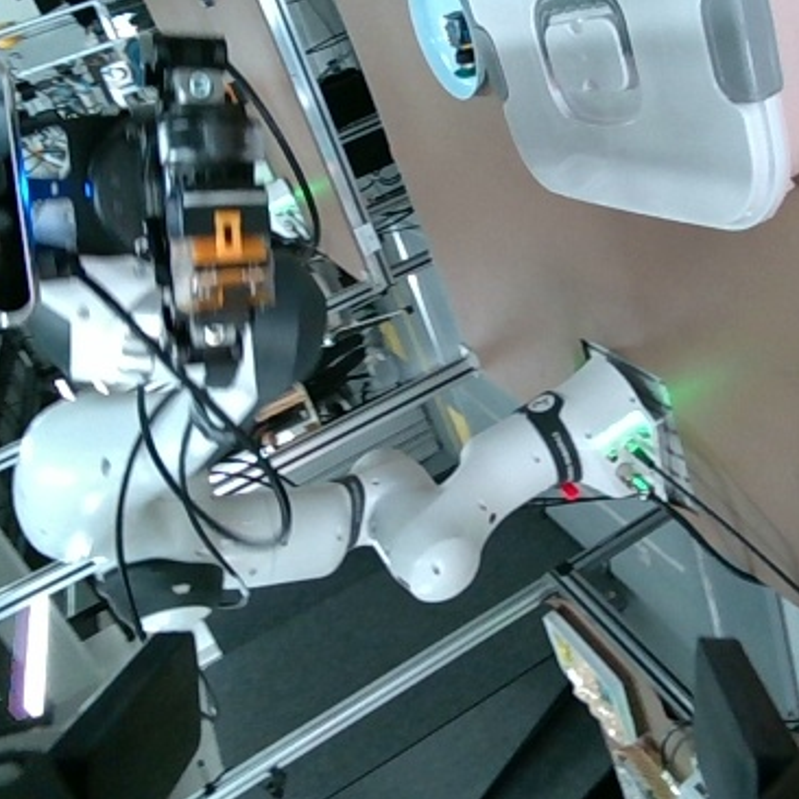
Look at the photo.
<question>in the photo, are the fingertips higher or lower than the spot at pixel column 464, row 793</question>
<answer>The fingertips are higher in the photo.</answer>
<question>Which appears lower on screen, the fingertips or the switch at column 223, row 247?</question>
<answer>In the image, the fingertips appear lower than the switch at column 223, row 247.</answer>
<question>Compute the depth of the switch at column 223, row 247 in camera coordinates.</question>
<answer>Around 33.4cm.</answer>
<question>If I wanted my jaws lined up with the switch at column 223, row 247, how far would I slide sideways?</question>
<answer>10.1cm left or so.</answer>
